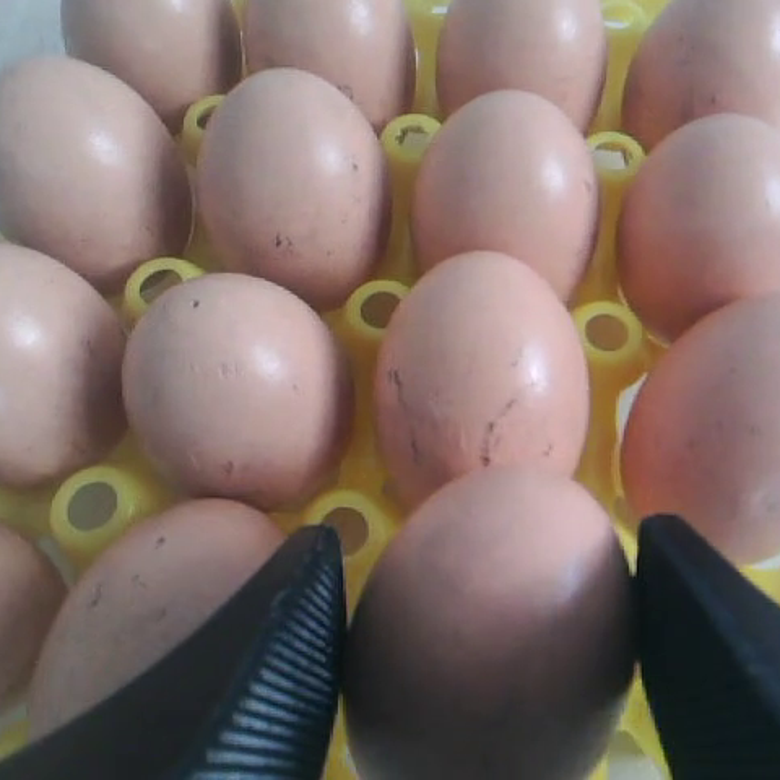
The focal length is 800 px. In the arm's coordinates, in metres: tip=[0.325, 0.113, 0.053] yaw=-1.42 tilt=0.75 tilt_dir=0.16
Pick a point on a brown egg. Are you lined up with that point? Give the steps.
Brown egg: at (489, 649)
Spot straight below the gripper: (487, 583)
Error right in the picture ≈ 0.000 m
Error up in the picture ≈ -0.010 m
Picture right, in the arm's axes = (cos(yaw), sin(yaw)) = (cos(-1.42), sin(-1.42)) = (0.150, -0.989)
Picture up, in the arm's axes = (-sin(yaw), cos(yaw)) = (0.989, 0.150)
Move = error right × picture right + error up × picture up = 0.000 × (0.150, -0.989) + (-0.010) × (0.989, 0.150) = (-0.010, -0.002) m
Target = tip + move = (0.325, 0.113) + (-0.010, -0.002) = (0.315, 0.111) m
Distance to move = √((-0.010)² + (-0.002)²) = 0.010 m
Lined up (within 0.02 m)? 0.010 < 0.02, so yes
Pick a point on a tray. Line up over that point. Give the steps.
Tray: at (372, 309)
Spot straight below the gripper: (487, 583)
Error right in the picture ≈ -0.023 m
Error up in the picture ≈ 0.060 m
Picture right, in the arm's axes = (cos(yaw), sin(yaw)) = (cos(-1.42), sin(-1.42)) = (0.150, -0.989)
Picture up, in the arm's axes = (-sin(yaw), cos(yaw)) = (0.989, 0.150)
Move = error right × picture right + error up × picture up = -0.023 × (0.150, -0.989) + 0.060 × (0.989, 0.150) = (0.056, 0.032) m
Target = tip + move = (0.325, 0.113) + (0.056, 0.032) = (0.381, 0.145) m
Distance to move = √(0.056² + 0.032²) = 0.064 m
Lined up already (within 0.02 m)? 0.064 ≥ 0.02, so no
